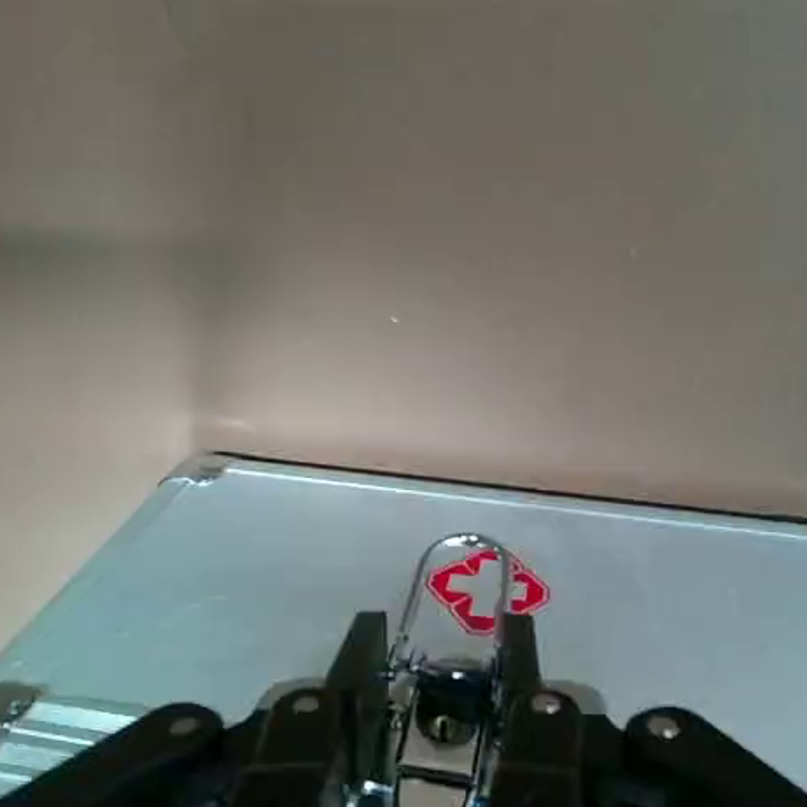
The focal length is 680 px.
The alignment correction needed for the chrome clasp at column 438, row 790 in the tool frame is 0.0 centimetres to the left and 1.8 centimetres down.
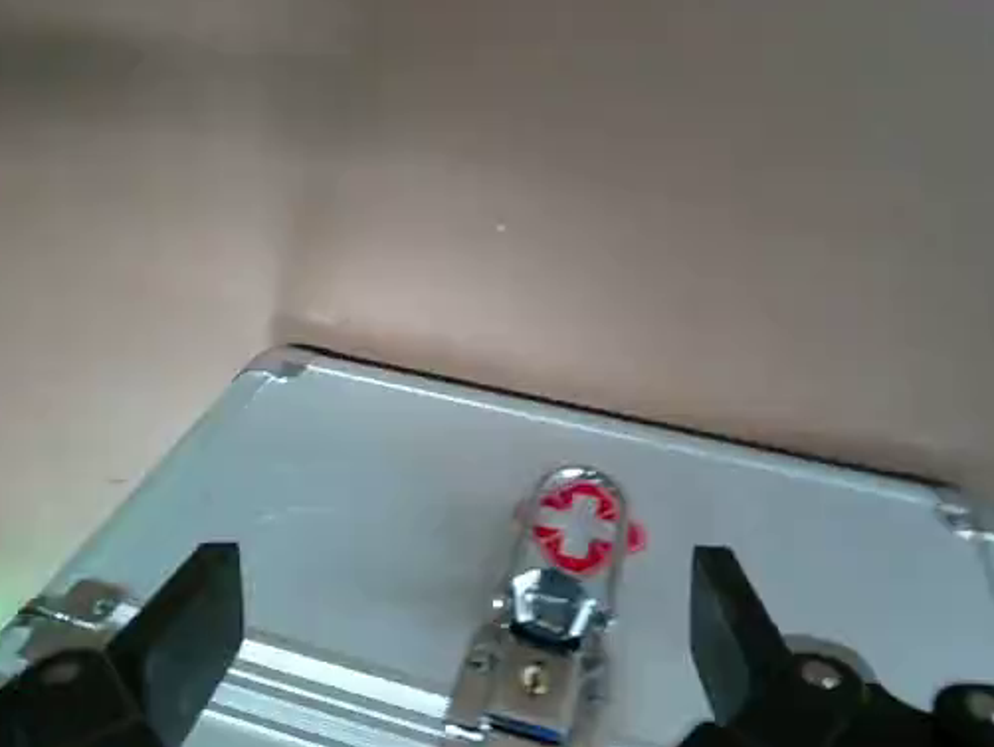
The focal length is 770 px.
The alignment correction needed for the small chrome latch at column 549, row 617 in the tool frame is 1.6 centimetres to the right and 2.2 centimetres down.
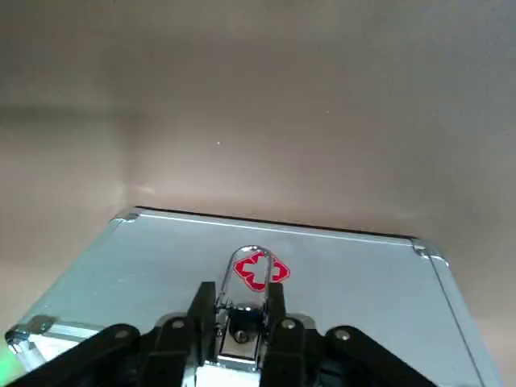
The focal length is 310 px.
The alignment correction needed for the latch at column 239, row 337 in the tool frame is 0.0 centimetres to the left and 1.0 centimetres down.
